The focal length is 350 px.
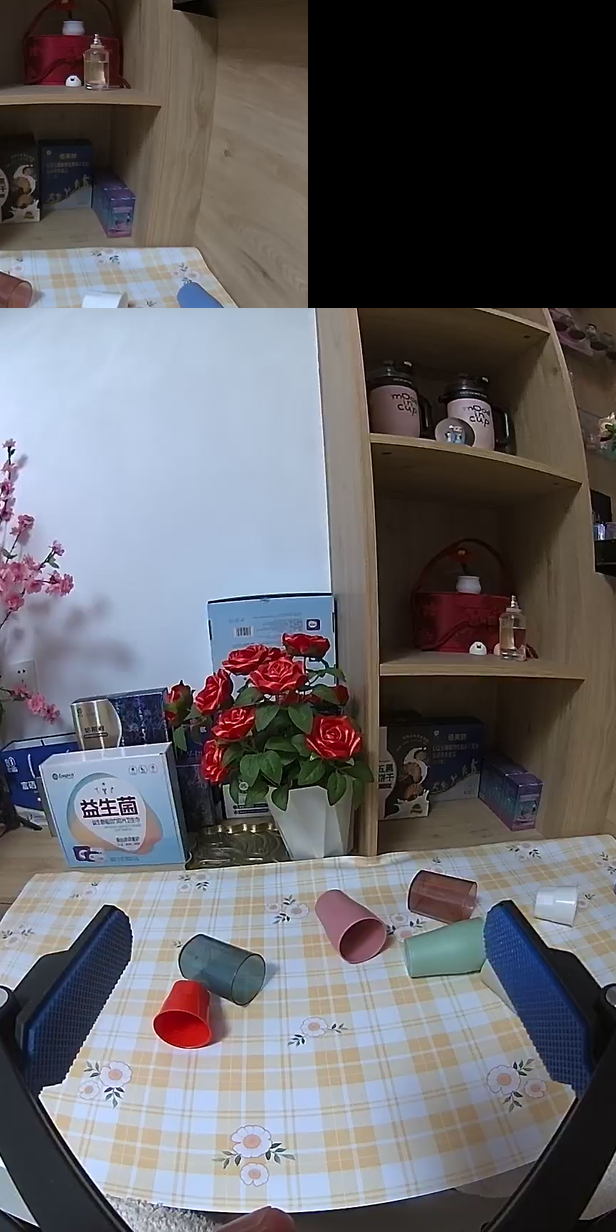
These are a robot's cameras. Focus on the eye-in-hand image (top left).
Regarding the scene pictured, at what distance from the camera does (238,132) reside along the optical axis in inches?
27.99

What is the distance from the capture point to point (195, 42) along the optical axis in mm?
733

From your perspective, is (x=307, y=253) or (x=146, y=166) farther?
(x=146, y=166)

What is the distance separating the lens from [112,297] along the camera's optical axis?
0.55m

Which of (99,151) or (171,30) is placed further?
(99,151)

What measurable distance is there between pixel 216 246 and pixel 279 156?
0.29m

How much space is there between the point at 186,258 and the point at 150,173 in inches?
8.60

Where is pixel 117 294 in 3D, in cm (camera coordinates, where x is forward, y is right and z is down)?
(55.4, -5.6, 23.6)

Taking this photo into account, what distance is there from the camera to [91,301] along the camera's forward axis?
545 mm

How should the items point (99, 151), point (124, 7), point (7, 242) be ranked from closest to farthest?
1. point (7, 242)
2. point (124, 7)
3. point (99, 151)

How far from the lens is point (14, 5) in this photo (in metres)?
0.87

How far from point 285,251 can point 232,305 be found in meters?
0.19

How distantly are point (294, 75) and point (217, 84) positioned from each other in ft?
0.81

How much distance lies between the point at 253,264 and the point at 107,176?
1.715 ft

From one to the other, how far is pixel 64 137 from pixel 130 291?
1.809ft

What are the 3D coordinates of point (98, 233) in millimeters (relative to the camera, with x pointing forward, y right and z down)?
(915, -150, 214)

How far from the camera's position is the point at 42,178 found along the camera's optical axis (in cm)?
96.8

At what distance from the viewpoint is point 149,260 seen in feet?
2.54

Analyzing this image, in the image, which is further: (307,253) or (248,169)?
(248,169)

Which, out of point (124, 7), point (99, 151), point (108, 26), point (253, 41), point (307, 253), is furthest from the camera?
point (99, 151)

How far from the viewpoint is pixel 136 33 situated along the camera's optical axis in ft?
2.74

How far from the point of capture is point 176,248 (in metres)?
0.83

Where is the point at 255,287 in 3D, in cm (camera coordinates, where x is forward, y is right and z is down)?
(63.0, 21.3, 23.9)
